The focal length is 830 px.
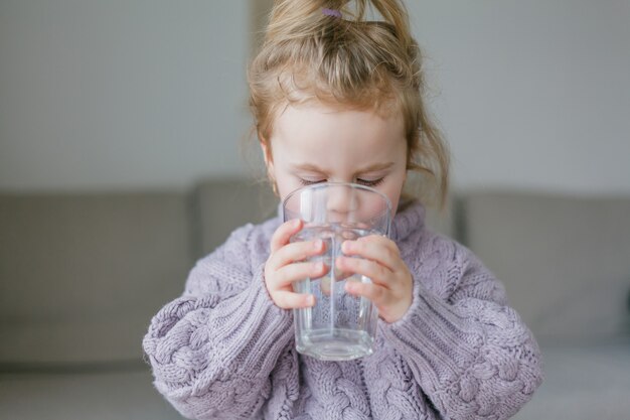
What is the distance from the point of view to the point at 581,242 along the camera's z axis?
83.4 inches

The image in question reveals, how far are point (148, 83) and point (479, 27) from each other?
3.03 feet

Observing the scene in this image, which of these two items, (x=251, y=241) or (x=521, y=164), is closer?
(x=251, y=241)

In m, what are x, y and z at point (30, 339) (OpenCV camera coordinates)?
(-0.60, 0.27, 1.75)

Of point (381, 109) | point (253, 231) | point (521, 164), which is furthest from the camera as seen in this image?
point (521, 164)

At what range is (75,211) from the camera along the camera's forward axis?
1.86 metres

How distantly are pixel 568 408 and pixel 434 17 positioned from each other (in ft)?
3.84

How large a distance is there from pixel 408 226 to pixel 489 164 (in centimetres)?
115

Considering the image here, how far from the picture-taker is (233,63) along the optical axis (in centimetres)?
214

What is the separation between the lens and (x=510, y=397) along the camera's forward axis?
1.01 metres

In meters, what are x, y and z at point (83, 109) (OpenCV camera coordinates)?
(-0.56, -0.24, 1.99)

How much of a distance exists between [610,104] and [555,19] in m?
0.29

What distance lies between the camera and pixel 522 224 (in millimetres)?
2082

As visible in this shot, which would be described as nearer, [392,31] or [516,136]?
[392,31]

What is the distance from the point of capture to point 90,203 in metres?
1.88

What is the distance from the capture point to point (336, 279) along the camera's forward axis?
0.83 m

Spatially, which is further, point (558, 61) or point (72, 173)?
point (558, 61)

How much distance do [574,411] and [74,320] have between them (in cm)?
104

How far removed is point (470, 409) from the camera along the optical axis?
3.30 ft

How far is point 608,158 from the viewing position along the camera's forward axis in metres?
2.36

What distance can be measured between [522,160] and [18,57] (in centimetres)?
133

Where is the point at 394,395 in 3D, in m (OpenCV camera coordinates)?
(0.10, 0.24, 1.06)

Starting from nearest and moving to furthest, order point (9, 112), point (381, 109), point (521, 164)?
point (381, 109) < point (9, 112) < point (521, 164)
